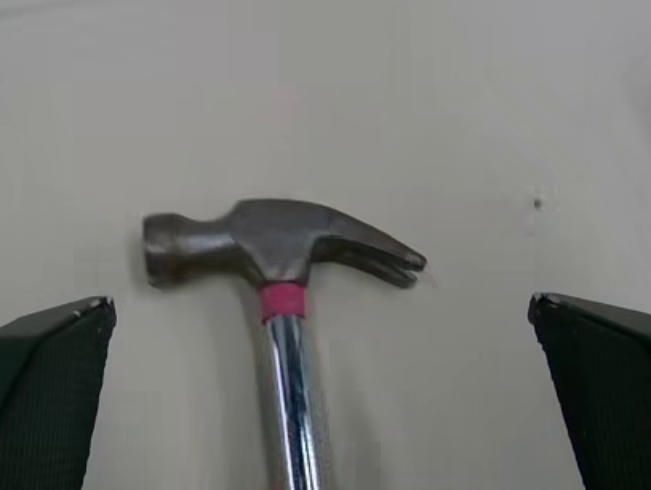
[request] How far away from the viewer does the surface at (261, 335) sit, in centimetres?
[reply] 16.1 cm.
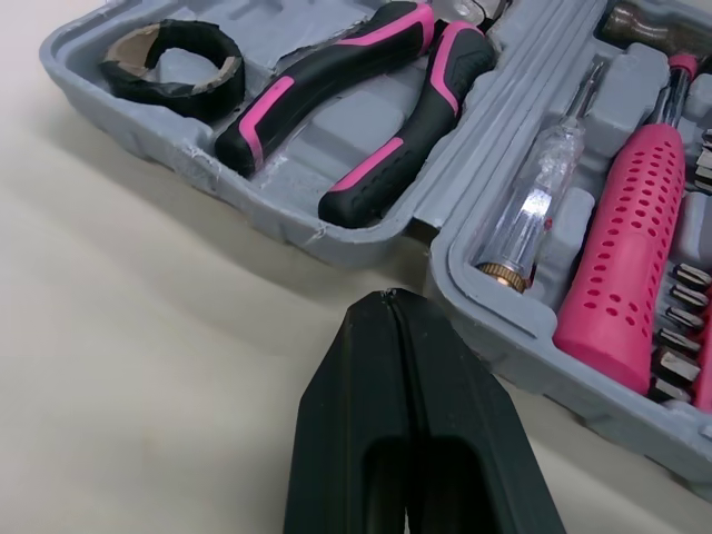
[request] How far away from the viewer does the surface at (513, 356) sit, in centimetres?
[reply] 9.4 cm.
